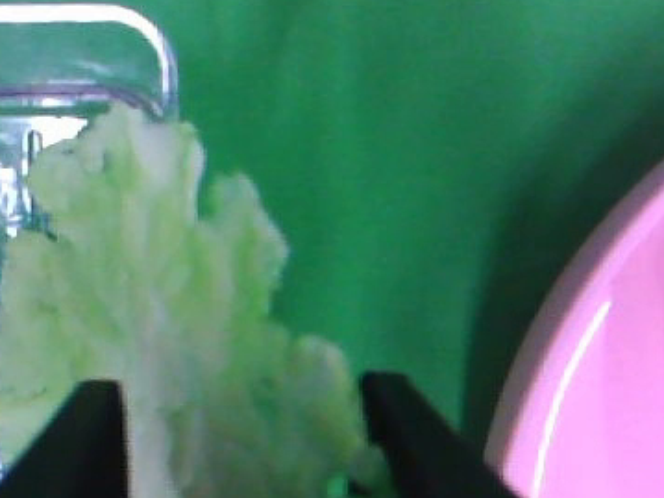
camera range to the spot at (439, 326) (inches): 8
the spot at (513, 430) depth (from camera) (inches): 7
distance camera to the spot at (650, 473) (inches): 8
